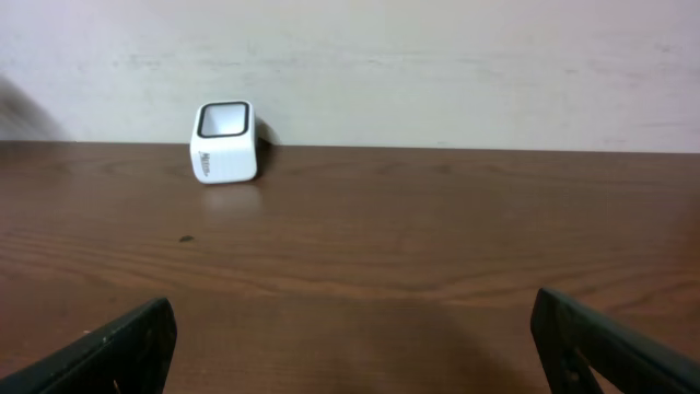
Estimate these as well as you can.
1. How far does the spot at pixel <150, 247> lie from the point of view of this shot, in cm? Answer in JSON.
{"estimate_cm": 38.6}
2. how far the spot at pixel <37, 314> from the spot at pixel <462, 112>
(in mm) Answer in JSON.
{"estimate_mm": 575}
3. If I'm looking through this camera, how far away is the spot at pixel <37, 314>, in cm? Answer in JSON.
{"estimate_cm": 30.9}
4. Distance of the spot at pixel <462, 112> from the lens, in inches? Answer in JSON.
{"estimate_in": 22.3}
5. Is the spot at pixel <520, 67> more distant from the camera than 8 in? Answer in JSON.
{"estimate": true}
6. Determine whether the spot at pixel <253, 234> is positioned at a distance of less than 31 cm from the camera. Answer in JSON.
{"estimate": false}
